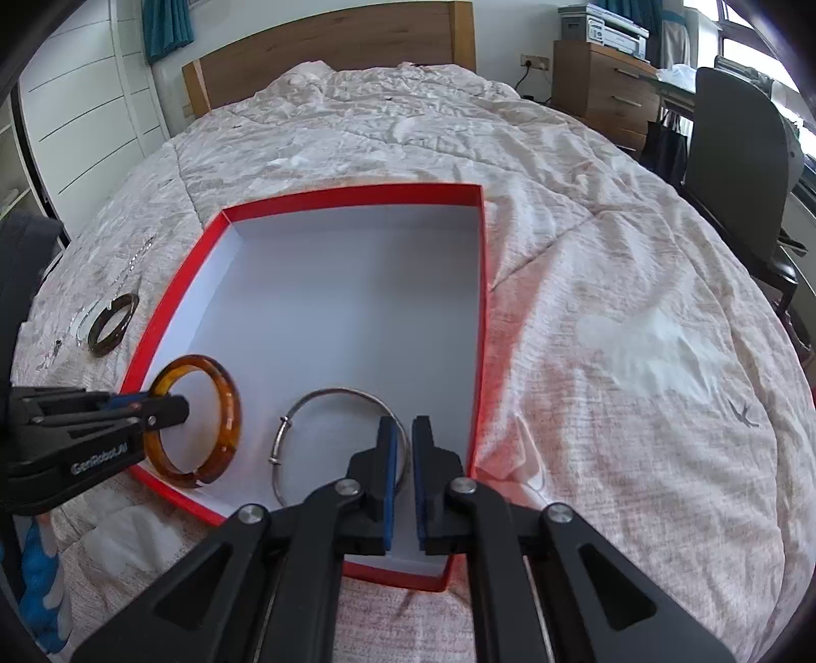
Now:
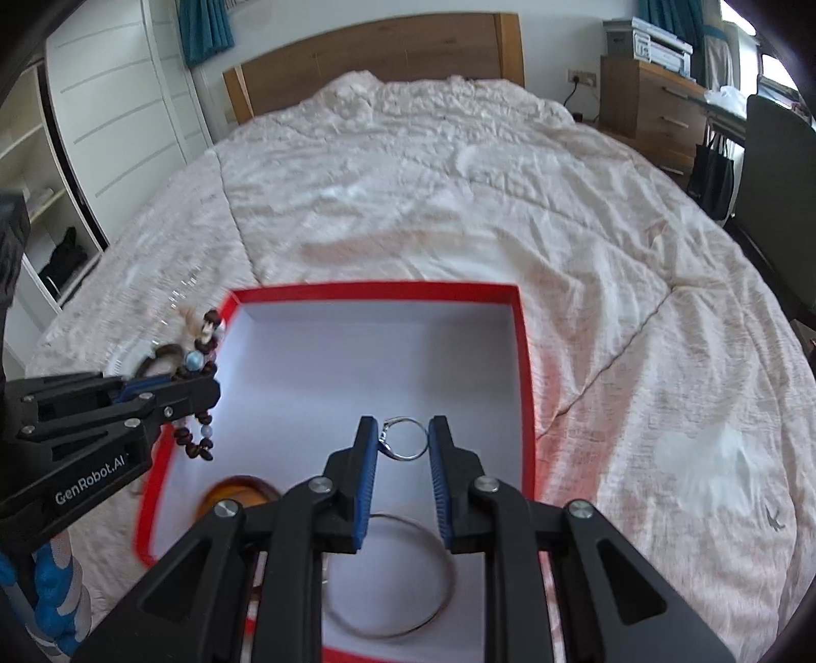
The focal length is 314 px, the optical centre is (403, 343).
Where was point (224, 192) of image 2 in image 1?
[180, 175]
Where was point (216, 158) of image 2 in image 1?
[173, 149]
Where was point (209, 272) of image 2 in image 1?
[164, 236]
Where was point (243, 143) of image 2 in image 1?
[199, 133]
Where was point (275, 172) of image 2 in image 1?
[227, 154]
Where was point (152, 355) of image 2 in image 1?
[109, 307]
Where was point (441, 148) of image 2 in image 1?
[382, 122]
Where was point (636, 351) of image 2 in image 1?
[550, 253]
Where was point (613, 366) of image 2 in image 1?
[527, 266]
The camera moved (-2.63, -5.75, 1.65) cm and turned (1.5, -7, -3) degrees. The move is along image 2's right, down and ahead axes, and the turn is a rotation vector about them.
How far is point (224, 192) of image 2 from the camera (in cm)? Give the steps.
Match in image 1: (180, 175)
Lens distortion: too large to triangulate
Estimated depth ~ 54.0 cm
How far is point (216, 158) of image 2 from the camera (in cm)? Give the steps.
Match in image 1: (173, 149)
Lens distortion: too large to triangulate
Estimated depth ~ 85.5 cm
